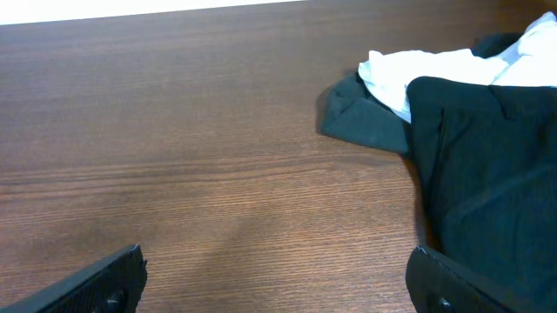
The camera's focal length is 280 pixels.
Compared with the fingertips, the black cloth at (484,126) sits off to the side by 20 centimetres right.
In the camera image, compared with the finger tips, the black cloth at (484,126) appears higher.
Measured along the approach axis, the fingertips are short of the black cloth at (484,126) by 19 centimetres.
